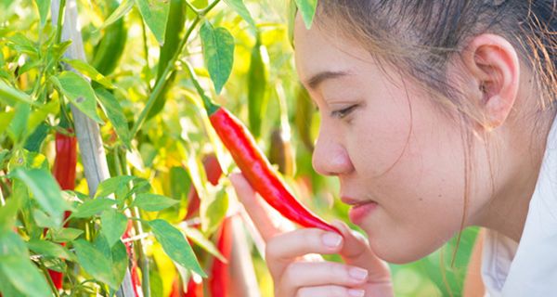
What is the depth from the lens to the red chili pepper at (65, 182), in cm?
91.7
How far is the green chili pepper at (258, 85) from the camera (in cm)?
106.4
